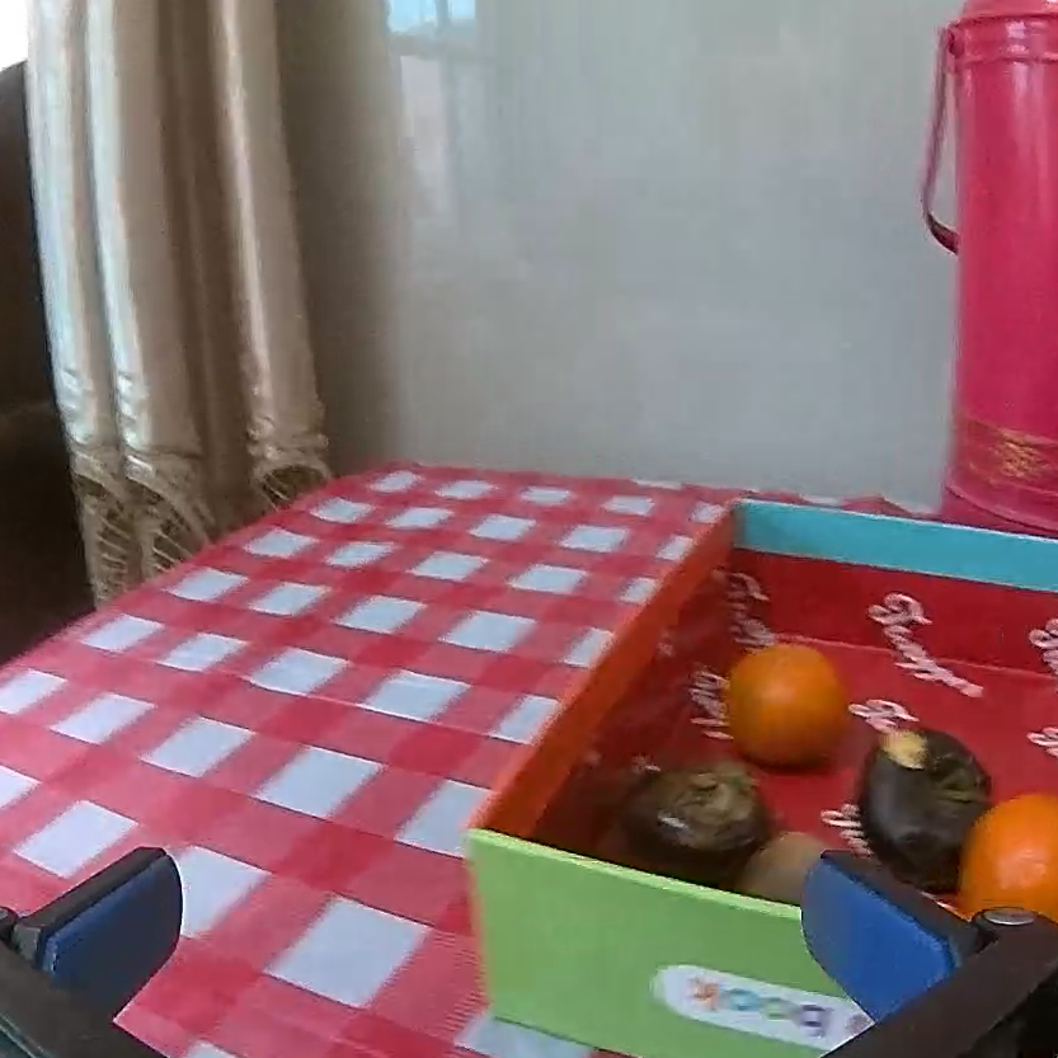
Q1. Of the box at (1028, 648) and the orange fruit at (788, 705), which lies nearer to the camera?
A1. the orange fruit

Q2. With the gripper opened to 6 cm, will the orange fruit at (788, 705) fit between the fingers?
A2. yes

